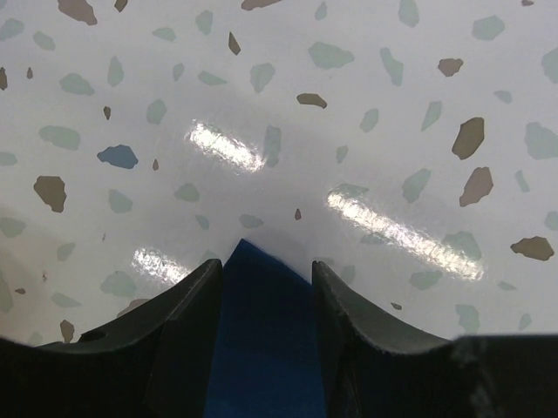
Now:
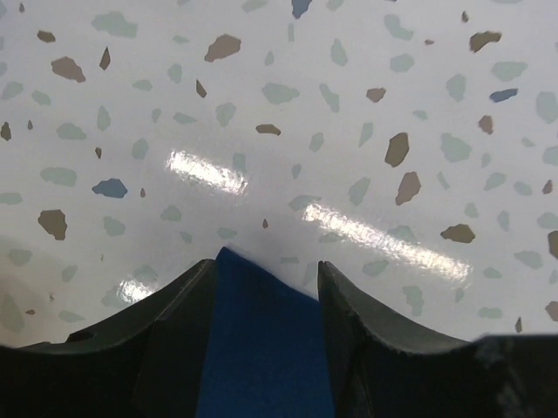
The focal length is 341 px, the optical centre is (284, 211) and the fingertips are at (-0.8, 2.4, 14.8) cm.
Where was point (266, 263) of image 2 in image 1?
[294, 262]
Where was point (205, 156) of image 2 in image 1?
[232, 126]
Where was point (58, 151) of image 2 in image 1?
[61, 108]
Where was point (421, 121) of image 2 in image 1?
[504, 105]
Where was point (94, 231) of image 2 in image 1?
[97, 205]
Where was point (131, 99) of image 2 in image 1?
[149, 51]
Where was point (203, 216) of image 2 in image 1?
[224, 199]
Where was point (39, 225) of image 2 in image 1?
[35, 192]
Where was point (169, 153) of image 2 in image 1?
[190, 120]
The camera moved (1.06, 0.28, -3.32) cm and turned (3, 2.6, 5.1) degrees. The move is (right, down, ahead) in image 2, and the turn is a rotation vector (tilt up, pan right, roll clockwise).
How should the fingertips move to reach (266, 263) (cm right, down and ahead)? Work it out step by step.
Same point in image 1: (294, 262)
Lens distortion: small
Without the rotation = (294, 262) rotated by (-3, -2.6, -5.1) degrees = (284, 280)
Shift in x = 284 - 266 = 18 px
Pixels from centre = 284 - 284 = 0 px
Depth = (focal length * move right - pixels from centre * move ahead) / shift = (341 * 1.06 - 0 * (-3.32)) / 18 = (361.46 - 0) / 18 = 361.46 / 18 = 20.1 cm
Right of the camera = (x - centre x) * depth / focal length = (266 - 284) * 20.1 / 341 = -1.1 cm
Down from the camera = (y - centre y) * depth / focal length = (263 - 211) * 20.1 / 341 = 3.1 cm
Offset = (right, down, depth) - fingertips = (-1.1, 3.1, 20.1) - (-0.8, 2.4, 14.8) = (-0.3, 0.7, 5.3) cm
Is that point where the fingertips would close? no
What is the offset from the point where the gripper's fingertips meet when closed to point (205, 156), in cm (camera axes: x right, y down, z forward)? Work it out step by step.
Same point in image 1: (232, 126)
Lens distortion: small
Without the rotation = (232, 126) rotated by (-3, -2.6, -5.1) degrees = (210, 150)
Shift in y = 150 - 156 = -6 px, too small to triangulate
Depth ≈ 19.4 cm
Right of the camera = (x - centre x) * depth / focal length = (205 - 284) * 19.4 / 341 = -4.5 cm
Down from the camera = (y - centre y) * depth / focal length = (156 - 211) * 19.4 / 341 = -3.1 cm
Offset = (right, down, depth) - fingertips = (-4.5, -3.1, 19.4) - (-0.8, 2.4, 14.8) = (-3.7, -5.5, 4.6) cm
Is that point where the fingertips would close? no
